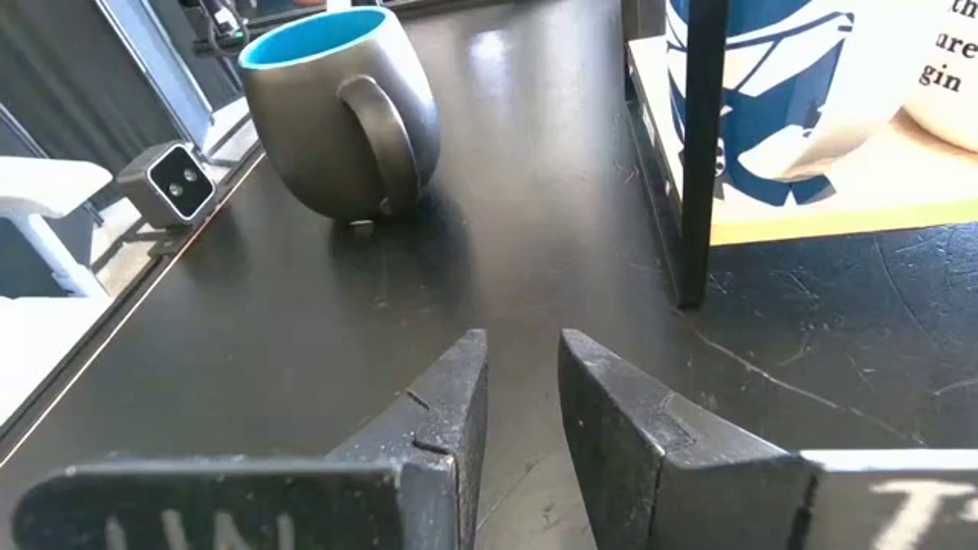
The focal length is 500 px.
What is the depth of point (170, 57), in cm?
233.9
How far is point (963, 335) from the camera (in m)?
0.18
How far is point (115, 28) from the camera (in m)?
2.15
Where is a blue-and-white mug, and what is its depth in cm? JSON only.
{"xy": [822, 61], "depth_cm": 13.9}
